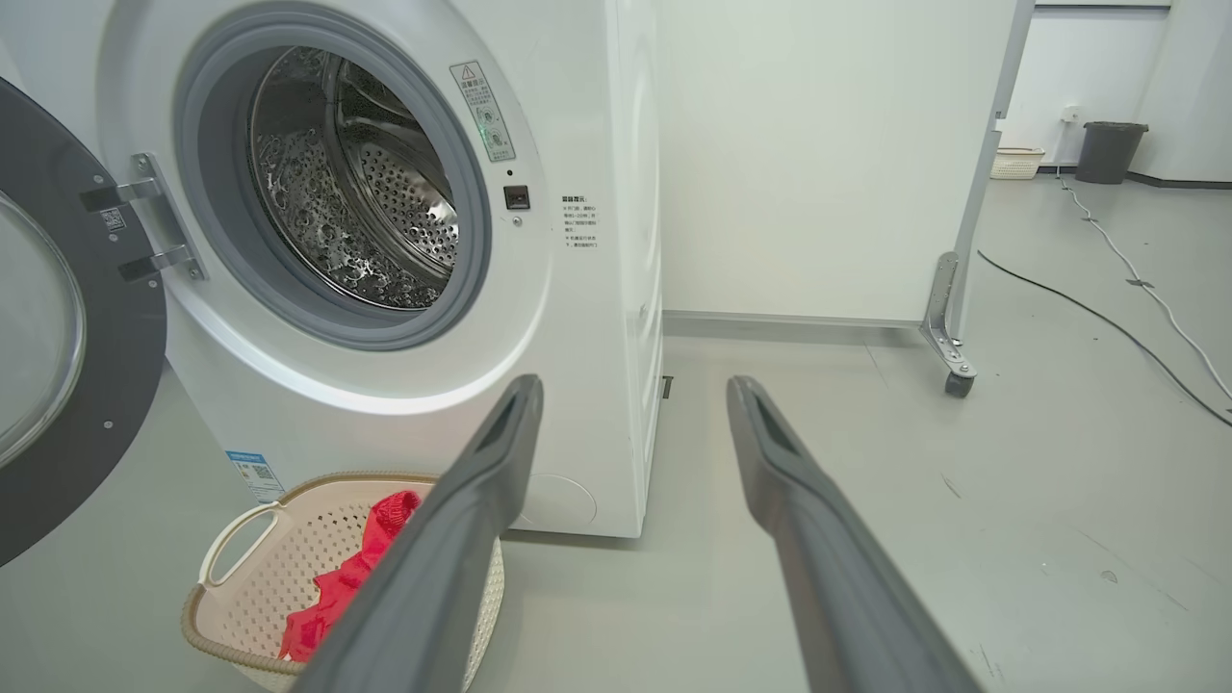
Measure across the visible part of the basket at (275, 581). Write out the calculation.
Actual size ~ 21.8 cm
Edges: (220, 659), (352, 473)
Apparent size = sqrt((352 - 220)**2 + (659 - 473)**2) = 228 px
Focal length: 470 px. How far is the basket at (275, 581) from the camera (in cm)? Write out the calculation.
Depth = focal length * actual size / apparent size = 470 * 21.8 / 228 = 44.9 cm
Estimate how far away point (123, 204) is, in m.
0.424
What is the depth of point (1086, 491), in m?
0.644
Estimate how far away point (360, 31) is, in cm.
34.8
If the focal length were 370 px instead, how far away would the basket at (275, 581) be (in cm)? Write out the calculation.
Depth = focal length * actual size / apparent size = 370 * 21.8 / 228 = 35.4 cm
